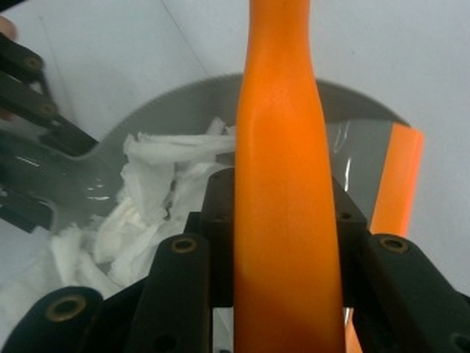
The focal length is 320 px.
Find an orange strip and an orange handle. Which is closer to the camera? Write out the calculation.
Orange strip: at (400, 183), depth ~ 15.0 cm
Orange handle: at (282, 111), depth ~ 8.3 cm
Comparison: 8.3 < 15.0
Answer: orange handle
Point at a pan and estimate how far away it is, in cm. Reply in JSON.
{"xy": [182, 100], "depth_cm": 16.1}
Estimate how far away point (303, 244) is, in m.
0.072
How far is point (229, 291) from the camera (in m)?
0.079
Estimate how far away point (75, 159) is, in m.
0.161
